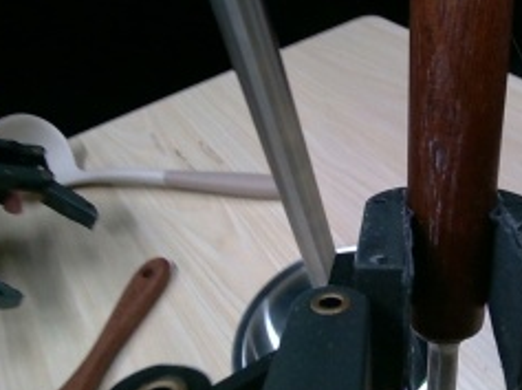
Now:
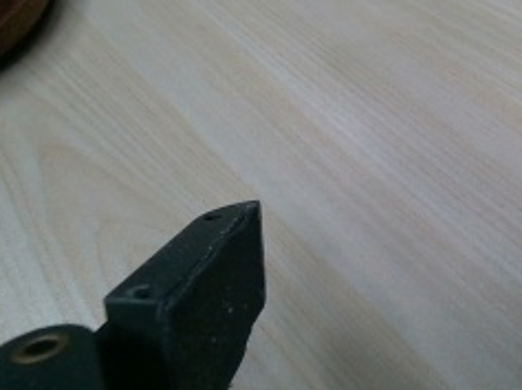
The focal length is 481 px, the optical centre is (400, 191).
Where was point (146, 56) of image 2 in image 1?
out of view
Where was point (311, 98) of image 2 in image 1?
out of view
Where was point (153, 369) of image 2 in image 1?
on the gripper
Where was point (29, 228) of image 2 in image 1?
out of view
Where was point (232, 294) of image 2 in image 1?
on the gripper
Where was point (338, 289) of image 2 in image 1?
out of view
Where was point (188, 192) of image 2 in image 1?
out of view
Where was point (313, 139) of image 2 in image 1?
out of view
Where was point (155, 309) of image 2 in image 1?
on the gripper
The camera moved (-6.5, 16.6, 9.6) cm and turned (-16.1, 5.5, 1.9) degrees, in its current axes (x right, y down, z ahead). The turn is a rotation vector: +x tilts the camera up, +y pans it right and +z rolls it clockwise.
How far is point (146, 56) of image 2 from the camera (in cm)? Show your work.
Same point in image 1: out of view, so can't triangulate
Depth by eye ≈ 16.9 cm
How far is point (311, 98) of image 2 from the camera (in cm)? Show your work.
Same point in image 1: out of view, so can't triangulate
Depth by eye ≈ 15.8 cm
